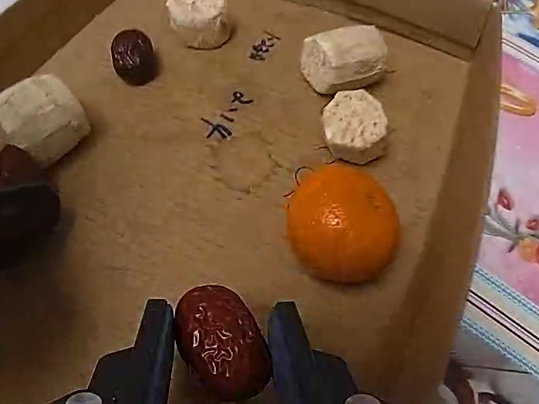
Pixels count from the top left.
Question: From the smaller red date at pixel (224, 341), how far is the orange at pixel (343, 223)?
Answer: 4.7 centimeters.

